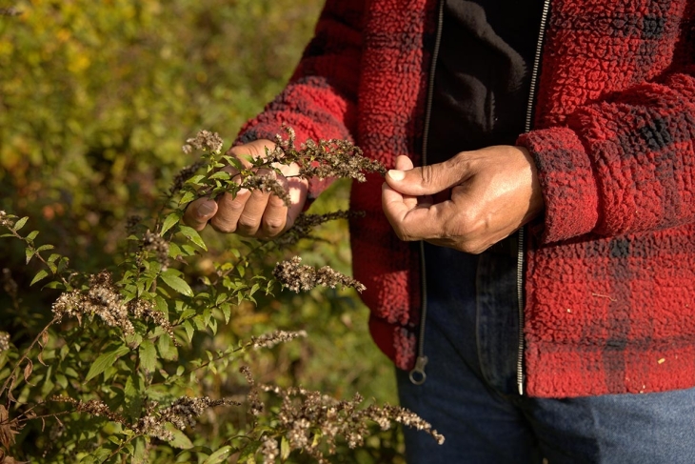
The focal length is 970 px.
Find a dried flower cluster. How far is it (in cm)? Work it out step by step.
Location: (152, 417)
Opposite edges: (51, 398), (238, 404)
Size in pixels = sqrt((238 - 51)^2 + (404 - 398)^2) = 187 px
Physical size ≈ 18.9 cm
Distance = focal length * physical size / size in pixels = 970 * 18.9 / 187 = 98.0 cm
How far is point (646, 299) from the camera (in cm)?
105.8
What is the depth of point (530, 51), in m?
1.062
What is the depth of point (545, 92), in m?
1.050
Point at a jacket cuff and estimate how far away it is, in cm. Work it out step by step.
Location: (564, 183)
Opposite edges: (550, 129), (576, 235)
Size in pixels = sqrt((576 - 550)^2 + (235 - 129)^2) = 109 px
Physical size ≈ 11.1 cm
Distance = focal length * physical size / size in pixels = 970 * 11.1 / 109 = 98.8 cm
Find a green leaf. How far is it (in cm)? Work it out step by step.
Location: (105, 361)
Opposite edges: (85, 378), (127, 347)
Size in pixels = sqrt((127 - 85)^2 + (378 - 347)^2) = 52 px
Physical size ≈ 5.4 cm
Distance = focal length * physical size / size in pixels = 970 * 5.4 / 52 = 100.7 cm
